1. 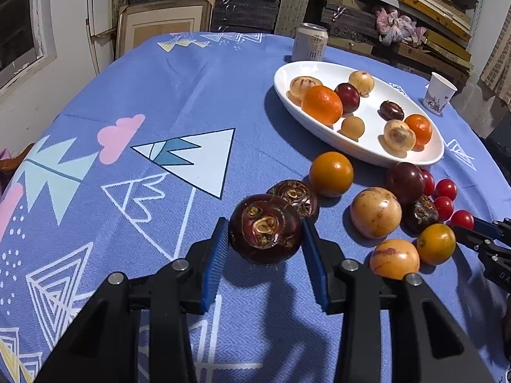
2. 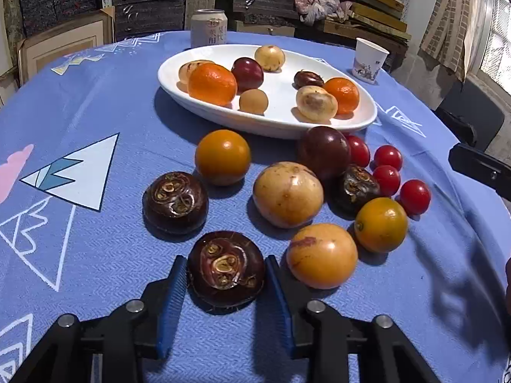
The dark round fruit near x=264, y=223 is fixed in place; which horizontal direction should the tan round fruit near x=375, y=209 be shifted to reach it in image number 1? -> left
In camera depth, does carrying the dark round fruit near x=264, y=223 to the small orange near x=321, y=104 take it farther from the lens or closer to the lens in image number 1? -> farther
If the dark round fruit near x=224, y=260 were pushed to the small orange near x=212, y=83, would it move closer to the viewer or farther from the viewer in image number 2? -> farther
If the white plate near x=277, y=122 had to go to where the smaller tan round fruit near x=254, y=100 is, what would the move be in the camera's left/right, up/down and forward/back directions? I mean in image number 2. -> 0.011m left, 0.035m up, 0.038m forward
